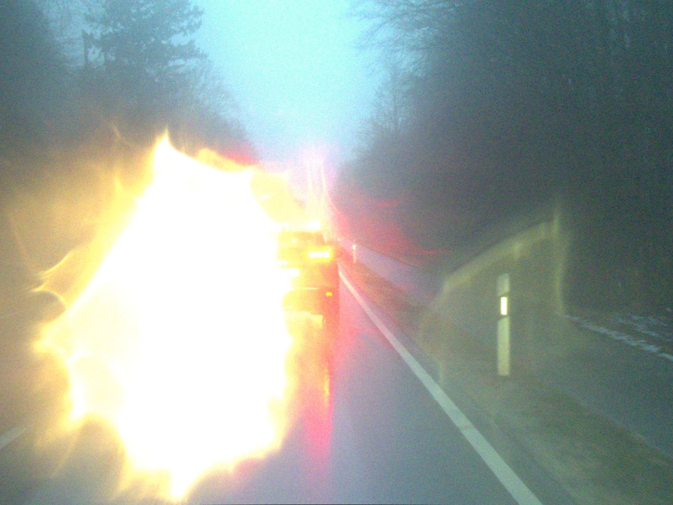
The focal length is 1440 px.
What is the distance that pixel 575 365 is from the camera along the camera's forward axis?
592 inches

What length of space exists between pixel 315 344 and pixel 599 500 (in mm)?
12660

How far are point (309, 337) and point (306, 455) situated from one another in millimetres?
1698

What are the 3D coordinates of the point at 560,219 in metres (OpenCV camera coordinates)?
(2.32, -0.34, 14.99)

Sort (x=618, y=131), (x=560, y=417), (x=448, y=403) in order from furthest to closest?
(x=618, y=131), (x=448, y=403), (x=560, y=417)

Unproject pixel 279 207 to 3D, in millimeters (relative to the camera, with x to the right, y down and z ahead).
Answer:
(-831, -656, 21065)

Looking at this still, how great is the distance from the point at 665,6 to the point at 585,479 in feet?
81.3

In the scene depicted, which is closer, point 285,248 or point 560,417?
point 560,417

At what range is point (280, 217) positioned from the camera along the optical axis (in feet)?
68.8

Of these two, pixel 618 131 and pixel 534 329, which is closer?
pixel 534 329

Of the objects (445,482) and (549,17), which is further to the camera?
(549,17)

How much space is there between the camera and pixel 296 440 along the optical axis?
20761 mm

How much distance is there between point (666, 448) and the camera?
10356mm

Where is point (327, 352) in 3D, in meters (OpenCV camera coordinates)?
(-0.13, 1.44, 20.94)

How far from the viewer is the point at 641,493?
344 inches

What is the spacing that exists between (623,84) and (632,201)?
3.70 meters

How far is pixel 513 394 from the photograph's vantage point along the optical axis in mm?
14043

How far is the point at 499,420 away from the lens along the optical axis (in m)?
12.3

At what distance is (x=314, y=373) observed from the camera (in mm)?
20864

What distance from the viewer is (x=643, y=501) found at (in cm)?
841

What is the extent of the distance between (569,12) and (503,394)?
2694 centimetres

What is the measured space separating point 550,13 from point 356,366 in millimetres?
20790

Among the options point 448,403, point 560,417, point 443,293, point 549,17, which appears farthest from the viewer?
point 549,17
